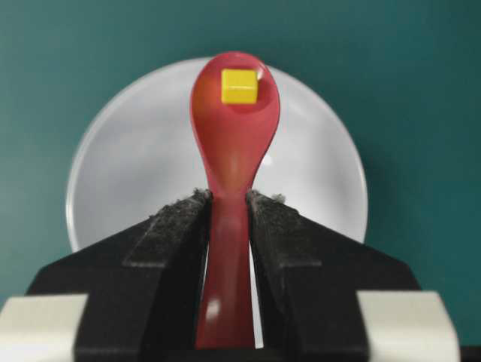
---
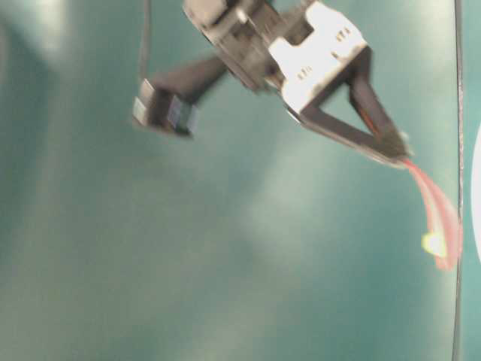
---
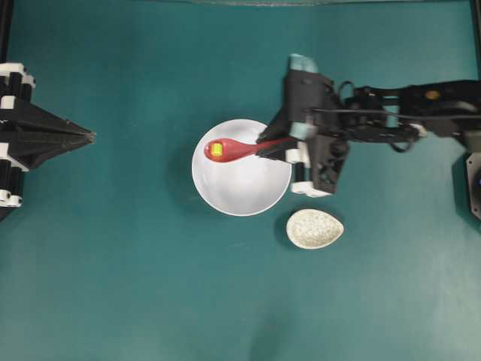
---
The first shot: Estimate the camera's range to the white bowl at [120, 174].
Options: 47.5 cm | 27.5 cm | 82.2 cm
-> 27.5 cm
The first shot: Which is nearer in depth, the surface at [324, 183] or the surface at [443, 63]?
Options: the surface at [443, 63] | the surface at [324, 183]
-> the surface at [324, 183]
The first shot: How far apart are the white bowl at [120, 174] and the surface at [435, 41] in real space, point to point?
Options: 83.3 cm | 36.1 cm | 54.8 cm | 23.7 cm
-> 23.7 cm
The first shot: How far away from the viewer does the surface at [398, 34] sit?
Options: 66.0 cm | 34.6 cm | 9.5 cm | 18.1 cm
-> 34.6 cm
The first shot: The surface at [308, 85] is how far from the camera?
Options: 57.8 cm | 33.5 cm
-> 33.5 cm
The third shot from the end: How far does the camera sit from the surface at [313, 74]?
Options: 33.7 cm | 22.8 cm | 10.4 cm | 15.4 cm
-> 33.7 cm
